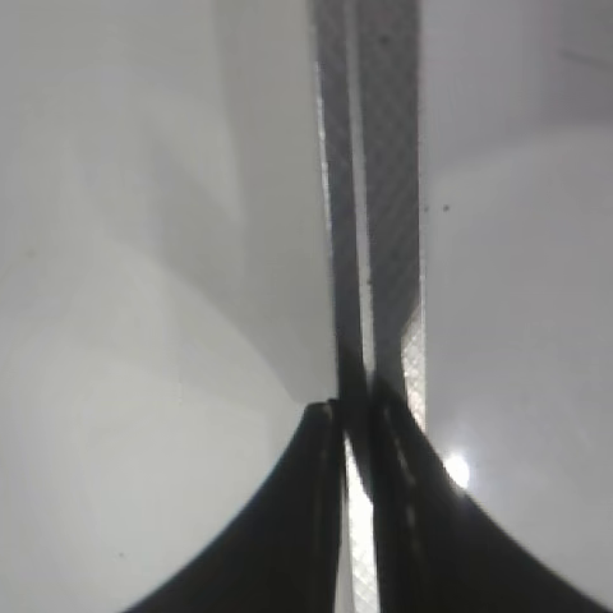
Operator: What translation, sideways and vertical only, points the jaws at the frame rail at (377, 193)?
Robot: right by 0.3 centimeters, up by 5.1 centimeters
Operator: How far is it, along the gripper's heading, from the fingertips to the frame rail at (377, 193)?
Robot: 1.0 centimeters
